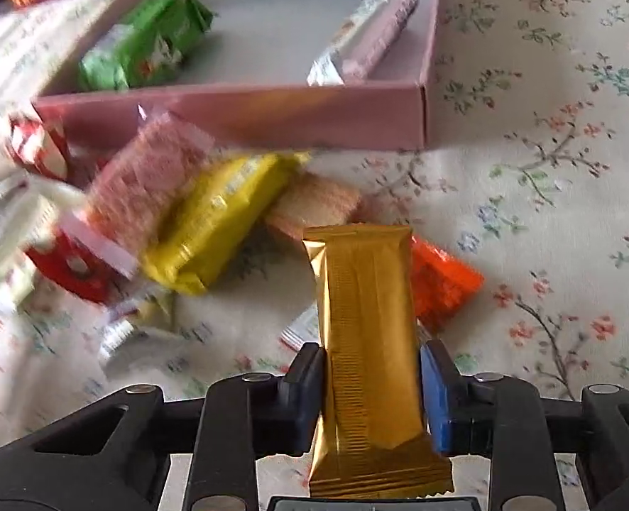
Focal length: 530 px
Who is nearer to the camera, pixel <523, 191> or pixel <224, 447>? Tell me briefly. Looks like pixel <224, 447>.
Looking at this photo, is pixel <250, 90> or pixel <158, 80> farther from where the picture was taken? Answer in a sentence. Pixel <158, 80> is more distant.
Which is nearer to the camera, would you say: pixel <206, 249> or pixel <12, 103>? Answer in a sentence. Pixel <206, 249> is nearer the lens.
Please tell me the depth of pixel <451, 73> as seen from the camera. Answer in a sentence. The camera is 300 millimeters from pixel <451, 73>.
How far is pixel <206, 249> to pixel <224, 447>? Tell me briefly. Around 158 millimeters.
